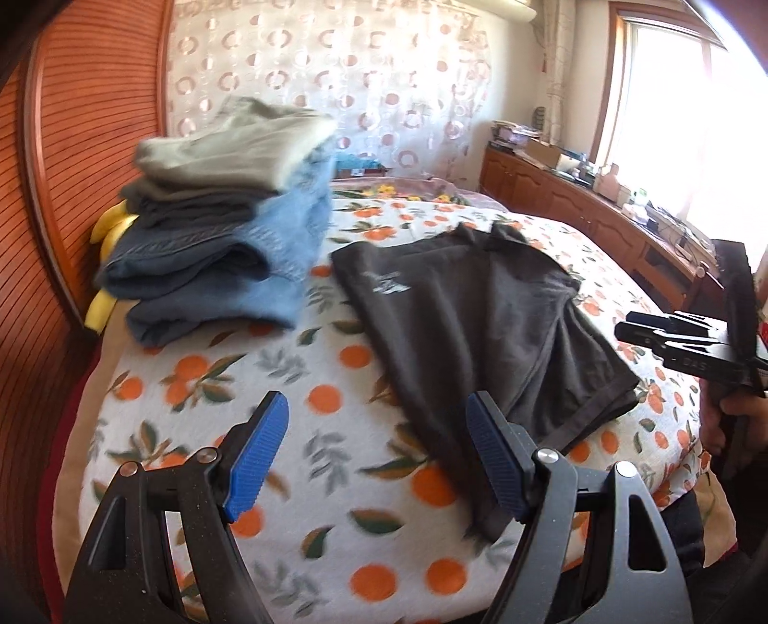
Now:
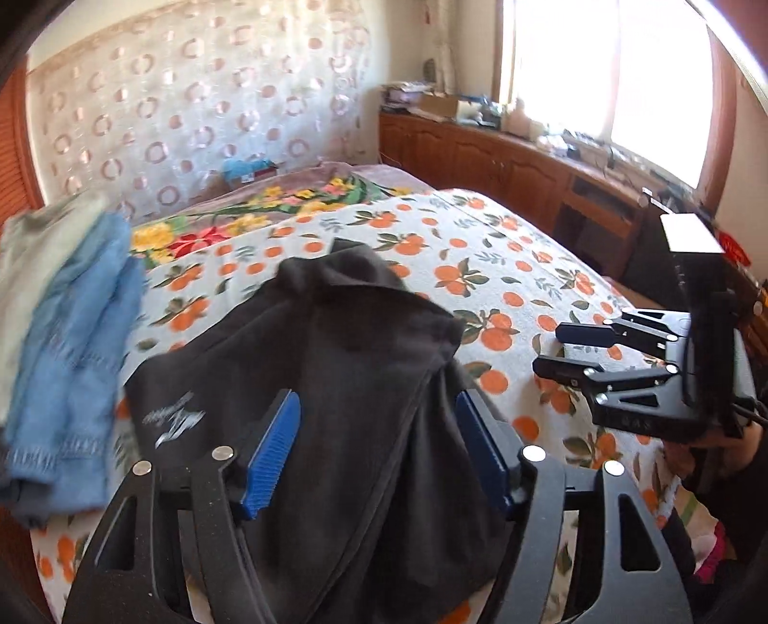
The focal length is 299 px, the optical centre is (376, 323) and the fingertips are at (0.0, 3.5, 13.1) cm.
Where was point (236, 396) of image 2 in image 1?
[439, 284]
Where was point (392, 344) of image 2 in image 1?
[543, 281]
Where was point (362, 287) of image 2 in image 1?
[524, 248]
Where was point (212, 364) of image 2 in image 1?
[413, 262]
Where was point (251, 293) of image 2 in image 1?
[432, 235]
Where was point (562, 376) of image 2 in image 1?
[639, 335]
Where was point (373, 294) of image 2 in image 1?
[530, 251]
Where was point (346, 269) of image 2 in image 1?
[511, 234]
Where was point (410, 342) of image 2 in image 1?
[552, 281]
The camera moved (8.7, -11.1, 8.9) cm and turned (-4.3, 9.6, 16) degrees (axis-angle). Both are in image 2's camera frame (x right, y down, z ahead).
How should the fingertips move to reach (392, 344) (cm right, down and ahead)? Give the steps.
Match in image 1: (543, 281)
Lens distortion: too large to triangulate
Depth: about 18.6 cm
Right of the camera = (x - centre x) * depth / focal length = (392 - 376) * 18.6 / 299 = 1.0 cm
Down from the camera = (y - centre y) * depth / focal length = (344 - 323) * 18.6 / 299 = 1.3 cm
Offset = (right, down, depth) - fingertips = (1.0, 1.3, 18.6) - (0.0, 3.5, 13.1) = (1.0, -2.2, 5.5) cm
Between the fingers? no
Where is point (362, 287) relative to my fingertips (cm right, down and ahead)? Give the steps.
Match in image 1: (524, 248)
Lens distortion: too large to triangulate
Depth: about 20.7 cm
Right of the camera = (x - centre x) * depth / focal length = (362 - 376) * 20.7 / 299 = -1.0 cm
Down from the camera = (y - centre y) * depth / focal length = (287 - 323) * 20.7 / 299 = -2.5 cm
Offset = (right, down, depth) - fingertips = (-1.0, -2.5, 20.7) - (0.0, 3.5, 13.1) = (-1.0, -6.0, 7.6) cm
Between the fingers? no
